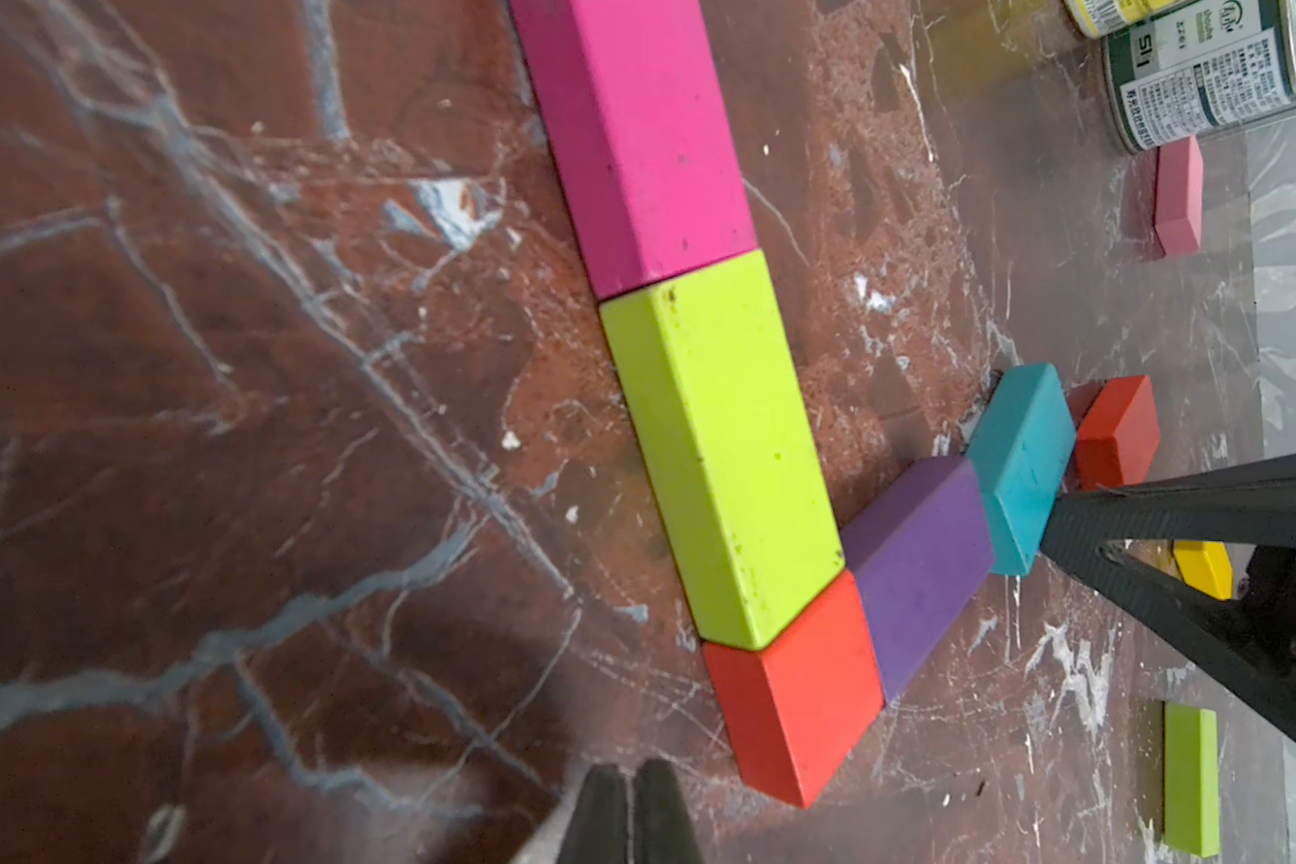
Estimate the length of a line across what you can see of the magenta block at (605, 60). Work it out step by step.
Actual size ≈ 3.0 cm
Endpoints: (532, 81), (705, 32)
Apparent size = √((705 - 532)² + (81 - 32)²) = 180 px
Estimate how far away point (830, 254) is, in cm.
15.6
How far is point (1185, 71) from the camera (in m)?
0.295
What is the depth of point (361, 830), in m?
0.082
